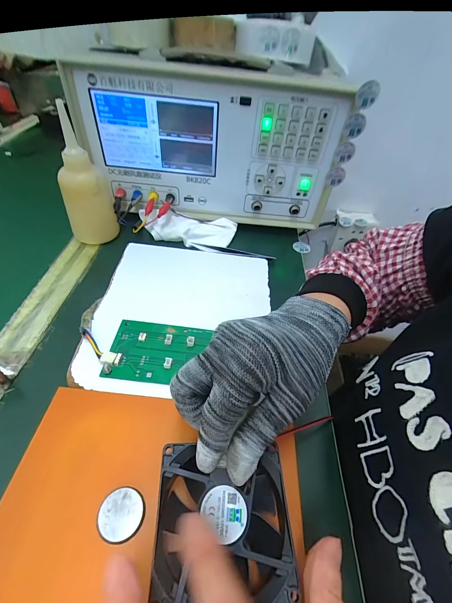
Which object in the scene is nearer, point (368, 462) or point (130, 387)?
point (368, 462)

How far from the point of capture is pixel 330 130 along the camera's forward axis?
34.9 centimetres

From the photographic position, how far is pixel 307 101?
0.329m

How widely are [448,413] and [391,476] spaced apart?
53 millimetres

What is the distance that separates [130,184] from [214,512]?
16.27 inches

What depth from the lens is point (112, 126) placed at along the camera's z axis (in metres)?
0.360

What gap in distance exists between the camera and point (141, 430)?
21.6cm

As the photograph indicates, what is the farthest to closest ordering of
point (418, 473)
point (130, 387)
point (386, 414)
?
point (130, 387) > point (386, 414) > point (418, 473)

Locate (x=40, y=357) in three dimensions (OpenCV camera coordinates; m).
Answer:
(-0.189, 0.056, 0.281)

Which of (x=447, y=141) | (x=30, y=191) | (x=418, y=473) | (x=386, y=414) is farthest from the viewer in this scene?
(x=30, y=191)

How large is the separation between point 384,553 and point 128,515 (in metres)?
0.160

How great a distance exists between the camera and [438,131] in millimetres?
436

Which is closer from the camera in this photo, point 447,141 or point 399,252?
point 399,252

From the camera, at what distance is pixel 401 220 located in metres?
0.623

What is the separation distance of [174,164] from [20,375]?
0.318 meters

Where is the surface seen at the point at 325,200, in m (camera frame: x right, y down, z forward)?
(0.148, -0.150, 0.410)

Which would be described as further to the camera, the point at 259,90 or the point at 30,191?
the point at 30,191

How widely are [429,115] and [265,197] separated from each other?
26.3 cm

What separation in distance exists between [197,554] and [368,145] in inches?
19.79

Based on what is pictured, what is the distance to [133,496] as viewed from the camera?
189 millimetres

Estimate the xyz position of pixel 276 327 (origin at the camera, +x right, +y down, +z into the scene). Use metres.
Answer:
(0.034, 0.018, 0.186)

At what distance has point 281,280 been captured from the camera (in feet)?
1.363

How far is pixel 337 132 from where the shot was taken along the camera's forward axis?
0.351 meters
